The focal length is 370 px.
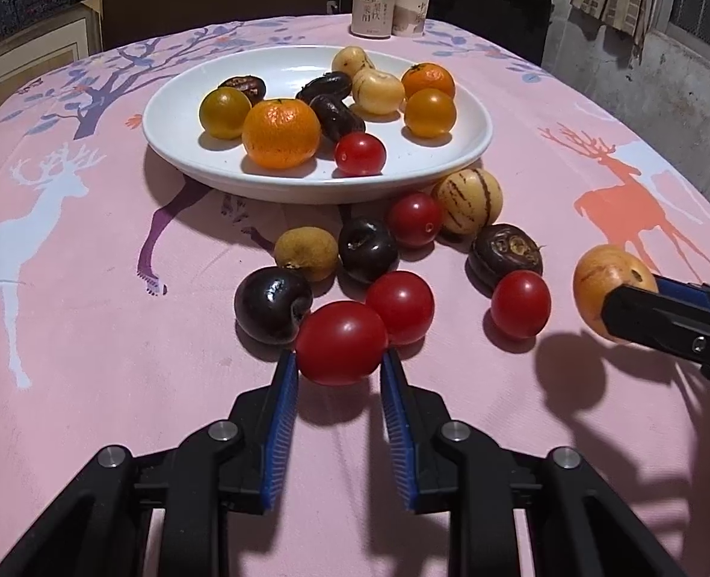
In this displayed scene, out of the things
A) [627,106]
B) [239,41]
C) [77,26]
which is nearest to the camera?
[239,41]

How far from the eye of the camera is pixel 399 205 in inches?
7.05

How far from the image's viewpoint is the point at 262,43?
434 millimetres

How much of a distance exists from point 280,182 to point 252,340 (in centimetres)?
7.2

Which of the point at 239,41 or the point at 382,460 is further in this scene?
the point at 239,41

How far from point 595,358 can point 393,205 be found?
133 mm

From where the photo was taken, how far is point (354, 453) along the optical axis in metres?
0.13

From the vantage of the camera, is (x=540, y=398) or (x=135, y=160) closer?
(x=540, y=398)

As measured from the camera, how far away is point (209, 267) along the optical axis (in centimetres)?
17.7

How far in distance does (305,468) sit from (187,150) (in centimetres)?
20.8

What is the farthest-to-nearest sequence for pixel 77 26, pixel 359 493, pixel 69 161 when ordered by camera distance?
pixel 77 26 → pixel 69 161 → pixel 359 493

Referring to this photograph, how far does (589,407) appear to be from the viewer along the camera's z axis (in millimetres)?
142

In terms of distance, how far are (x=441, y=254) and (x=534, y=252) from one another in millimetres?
50

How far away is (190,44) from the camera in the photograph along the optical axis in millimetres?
433

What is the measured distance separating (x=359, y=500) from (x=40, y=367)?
0.15 meters

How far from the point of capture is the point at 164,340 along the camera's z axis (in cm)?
14.8

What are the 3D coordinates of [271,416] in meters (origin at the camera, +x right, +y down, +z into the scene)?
(-0.021, 0.032, 0.087)

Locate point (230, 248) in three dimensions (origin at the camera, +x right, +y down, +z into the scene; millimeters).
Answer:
(-65, -21, 186)

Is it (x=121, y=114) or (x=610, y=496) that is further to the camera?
(x=121, y=114)

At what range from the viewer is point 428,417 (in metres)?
0.09

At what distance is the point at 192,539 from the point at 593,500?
75mm

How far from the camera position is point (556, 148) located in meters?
0.29

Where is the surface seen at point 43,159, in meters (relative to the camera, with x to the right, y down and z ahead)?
(-0.278, -0.112, 0.227)
